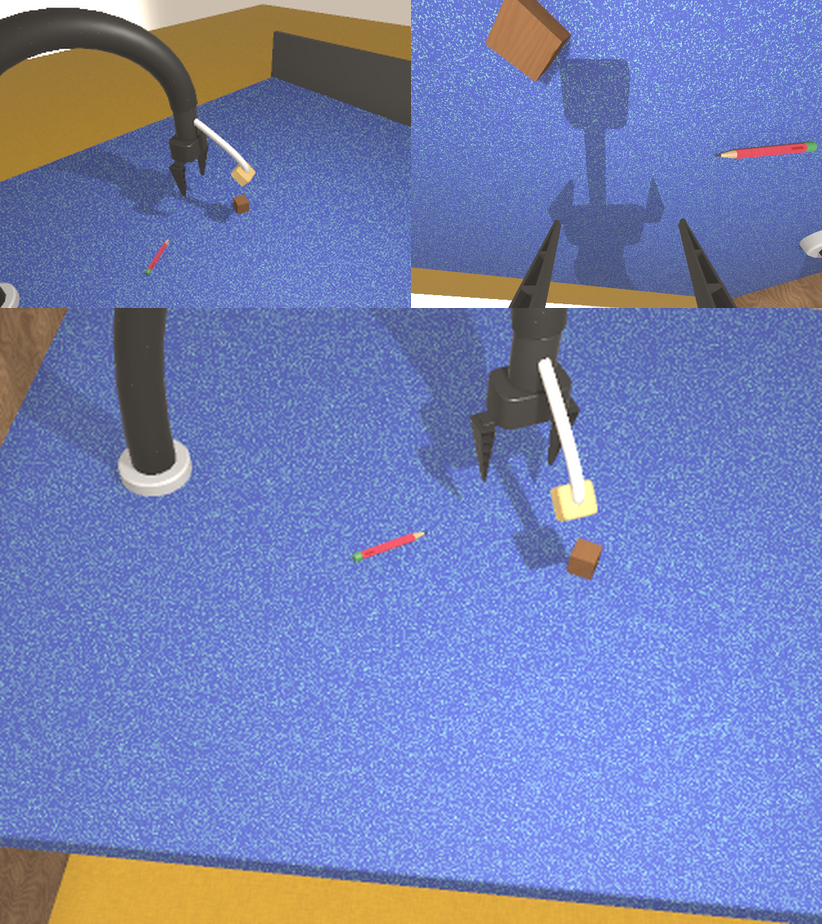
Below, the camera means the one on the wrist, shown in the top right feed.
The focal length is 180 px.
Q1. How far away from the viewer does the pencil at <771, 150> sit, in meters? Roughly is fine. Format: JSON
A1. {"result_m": 0.18}

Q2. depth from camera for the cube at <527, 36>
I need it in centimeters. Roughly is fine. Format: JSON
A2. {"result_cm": 10}

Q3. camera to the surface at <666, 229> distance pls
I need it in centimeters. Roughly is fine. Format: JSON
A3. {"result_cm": 30}

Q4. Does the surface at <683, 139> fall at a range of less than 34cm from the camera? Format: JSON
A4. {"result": true}

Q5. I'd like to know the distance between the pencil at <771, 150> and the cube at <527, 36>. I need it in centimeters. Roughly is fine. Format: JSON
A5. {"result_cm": 23}

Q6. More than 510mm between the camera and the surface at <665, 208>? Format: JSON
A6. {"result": false}

